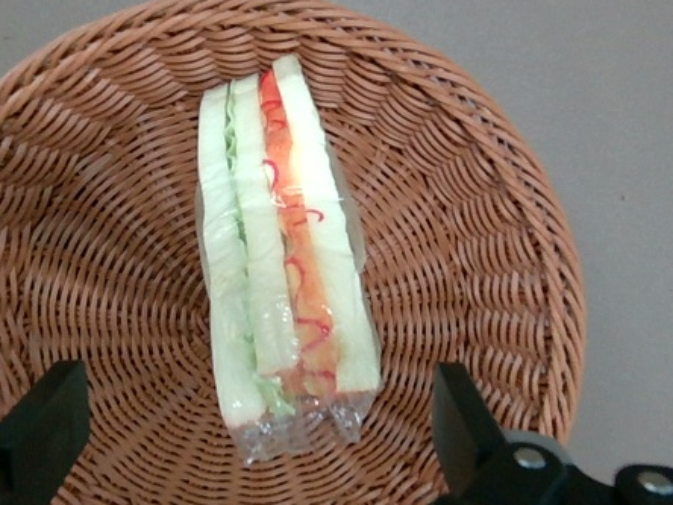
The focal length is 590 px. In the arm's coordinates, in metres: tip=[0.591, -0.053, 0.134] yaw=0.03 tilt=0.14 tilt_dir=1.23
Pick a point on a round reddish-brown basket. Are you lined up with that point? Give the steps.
Round reddish-brown basket: at (2, 267)
Spot straight below the gripper: (265, 364)
Error right in the image: about -0.125 m
Error up in the image: about 0.010 m
Image right, in the arm's axes = (cos(yaw), sin(yaw)) = (cos(0.03), sin(0.03)) = (1.000, 0.030)
Image up, in the arm's axes = (-sin(yaw), cos(yaw)) = (-0.030, 1.000)
Move = error right * image right + error up * image up = -0.125 * (1.000, 0.030) + 0.010 * (-0.030, 1.000) = (-0.125, 0.006) m
Goal = tip + move = (0.591, -0.053) + (-0.125, 0.006) = (0.466, -0.047) m
Distance to move = sqrt((-0.125)^2 + 0.006^2) = 0.125 m
Lined up (within 0.02 m)? 0.125 >= 0.02, so no
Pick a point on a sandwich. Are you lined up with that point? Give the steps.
Sandwich: at (282, 261)
Spot straight below the gripper: (265, 364)
Error right in the image: about 0.006 m
Error up in the image: about 0.026 m
Image right, in the arm's axes = (cos(yaw), sin(yaw)) = (cos(0.03), sin(0.03)) = (1.000, 0.030)
Image up, in the arm's axes = (-sin(yaw), cos(yaw)) = (-0.030, 1.000)
Move = error right * image right + error up * image up = 0.006 * (1.000, 0.030) + 0.026 * (-0.030, 1.000) = (0.005, 0.026) m
Goal = tip + move = (0.591, -0.053) + (0.005, 0.026) = (0.596, -0.027) m
Distance to move = sqrt(0.005^2 + 0.026^2) = 0.026 m
Lined up (within 0.02 m)? 0.026 >= 0.02, so no
